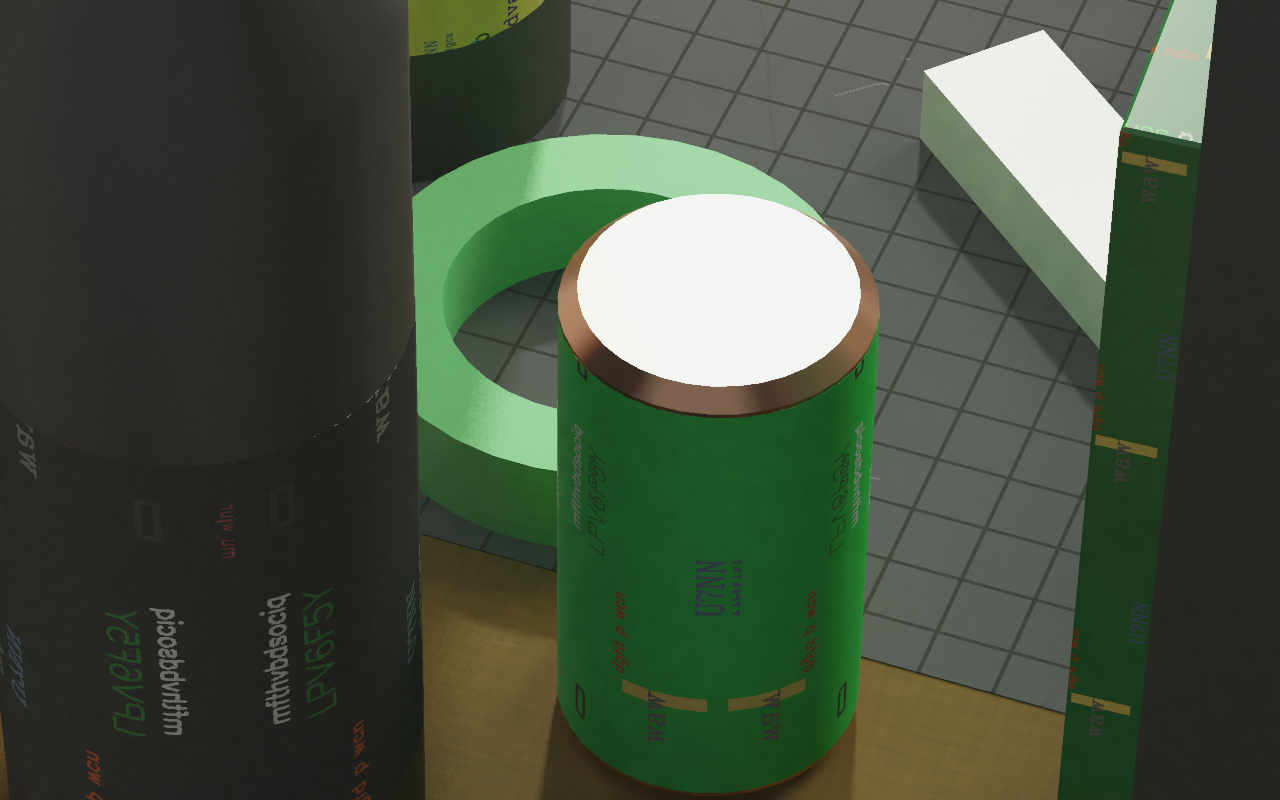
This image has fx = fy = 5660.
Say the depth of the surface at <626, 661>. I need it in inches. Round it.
about 47 inches
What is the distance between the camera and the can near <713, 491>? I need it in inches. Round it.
about 45 inches
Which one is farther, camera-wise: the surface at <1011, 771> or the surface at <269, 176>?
the surface at <1011, 771>
